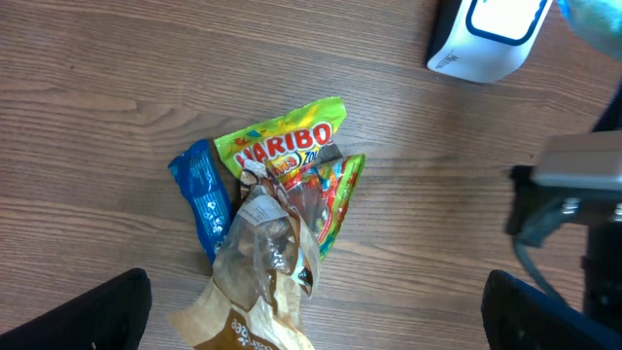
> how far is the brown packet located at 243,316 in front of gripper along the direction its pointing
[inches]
4.7
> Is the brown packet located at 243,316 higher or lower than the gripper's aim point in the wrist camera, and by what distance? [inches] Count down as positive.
6.1
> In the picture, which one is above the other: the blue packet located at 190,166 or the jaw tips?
The blue packet located at 190,166.
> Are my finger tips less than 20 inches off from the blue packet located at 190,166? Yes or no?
Yes.
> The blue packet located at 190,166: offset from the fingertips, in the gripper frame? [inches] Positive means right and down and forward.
-4.6, 2.1, 8.0
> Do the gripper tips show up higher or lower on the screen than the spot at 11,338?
Higher.
